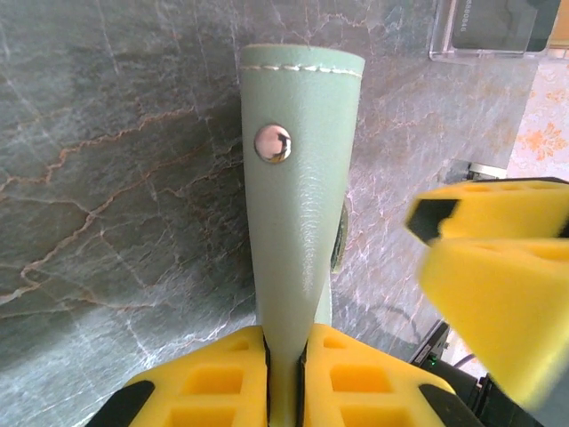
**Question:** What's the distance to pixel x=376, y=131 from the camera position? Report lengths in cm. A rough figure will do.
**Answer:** Around 18 cm.

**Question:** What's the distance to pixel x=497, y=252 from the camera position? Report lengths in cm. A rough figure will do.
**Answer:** Around 9 cm.

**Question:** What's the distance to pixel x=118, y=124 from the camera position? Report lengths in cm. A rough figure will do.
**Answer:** Around 8 cm.

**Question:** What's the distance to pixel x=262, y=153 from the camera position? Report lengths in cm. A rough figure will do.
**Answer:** Around 6 cm.

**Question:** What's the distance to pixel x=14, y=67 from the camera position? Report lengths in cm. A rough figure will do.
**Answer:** Around 7 cm.

